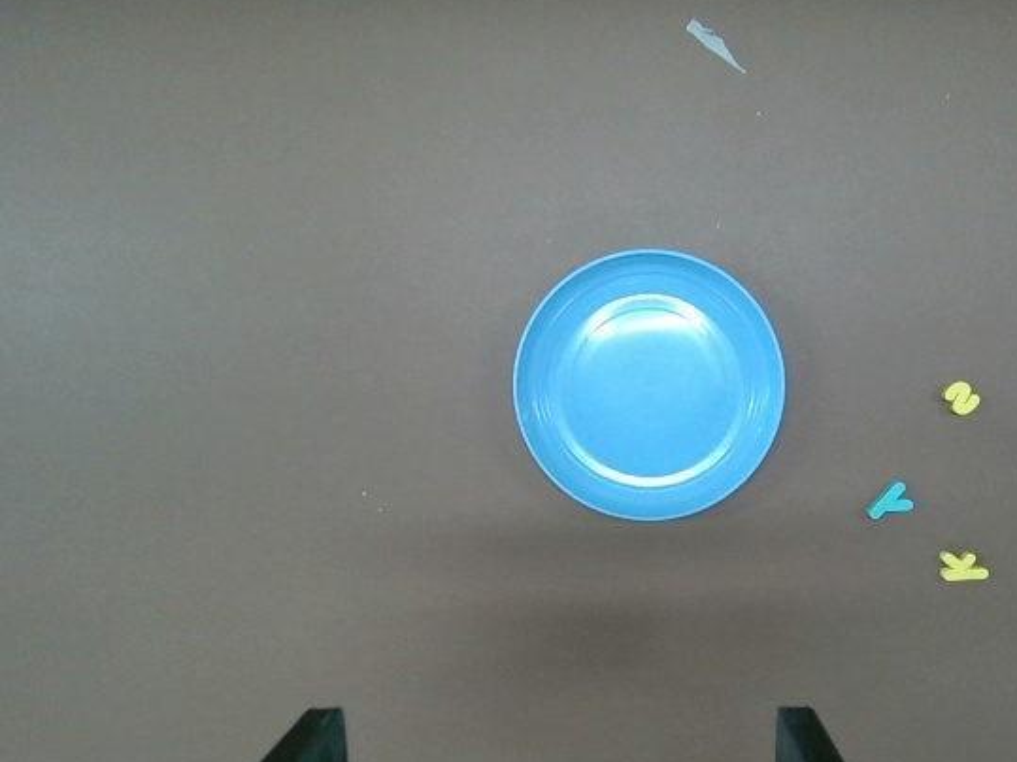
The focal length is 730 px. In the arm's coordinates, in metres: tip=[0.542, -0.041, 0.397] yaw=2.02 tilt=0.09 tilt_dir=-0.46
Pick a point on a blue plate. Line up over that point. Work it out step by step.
Blue plate: pixel (648, 387)
Where the gripper would land: (634, 453)
Error right in the image ≈ 0.011 m
Error up in the image ≈ 0.050 m
Image right, in the arm's axes = (cos(yaw), sin(yaw)) = (cos(2.02), sin(2.02)) = (-0.434, 0.901)
Image up, in the arm's axes = (-sin(yaw), cos(yaw)) = (-0.901, -0.434)
Move = error right × image right + error up × image up = 0.011 × (-0.434, 0.901) + 0.050 × (-0.901, -0.434) = (-0.050, -0.012) m
Goal = tip + move = (0.542, -0.041) + (-0.050, -0.012) = (0.492, -0.053) m
Distance to move = √((-0.050)² + (-0.012)²) = 0.051 m
Lined up to begin with (within 0.02 m)? 0.051 ≥ 0.02, so no
